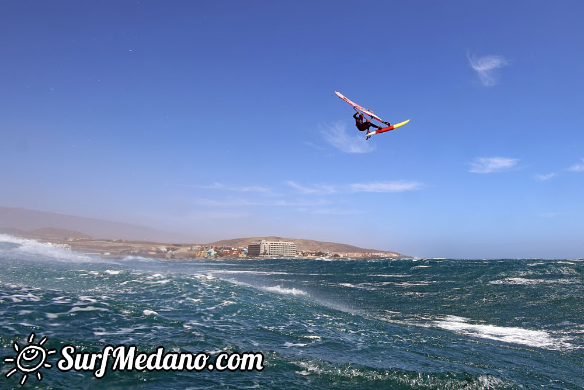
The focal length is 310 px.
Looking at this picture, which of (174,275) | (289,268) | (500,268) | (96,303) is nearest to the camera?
(96,303)

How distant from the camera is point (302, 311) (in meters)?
19.2

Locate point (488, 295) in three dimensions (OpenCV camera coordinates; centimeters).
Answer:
(1804, 922, 2881)

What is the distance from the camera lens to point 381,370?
10.1 m

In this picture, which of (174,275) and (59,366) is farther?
(174,275)

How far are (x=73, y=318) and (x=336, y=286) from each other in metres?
27.9

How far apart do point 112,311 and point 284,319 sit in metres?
8.22

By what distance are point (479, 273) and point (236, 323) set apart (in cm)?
4106

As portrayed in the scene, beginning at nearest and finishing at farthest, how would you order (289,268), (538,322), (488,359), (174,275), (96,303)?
(488,359)
(96,303)
(538,322)
(174,275)
(289,268)

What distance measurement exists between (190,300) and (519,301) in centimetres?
2604

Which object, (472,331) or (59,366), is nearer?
(59,366)

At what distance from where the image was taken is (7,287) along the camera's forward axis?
58.7 ft

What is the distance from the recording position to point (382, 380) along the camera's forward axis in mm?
9352

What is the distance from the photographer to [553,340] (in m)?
15.8

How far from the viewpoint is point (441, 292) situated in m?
31.8

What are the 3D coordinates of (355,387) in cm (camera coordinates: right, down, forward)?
(175, 533, 868)

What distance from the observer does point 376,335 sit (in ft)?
48.4

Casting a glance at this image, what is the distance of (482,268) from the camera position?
167ft

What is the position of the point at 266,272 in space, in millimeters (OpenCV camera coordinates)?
(-5044, 15074, 60906)

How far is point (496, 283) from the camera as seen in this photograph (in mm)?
34656

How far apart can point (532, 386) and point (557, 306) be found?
1902cm

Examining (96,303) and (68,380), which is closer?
(68,380)

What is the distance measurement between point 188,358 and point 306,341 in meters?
4.81
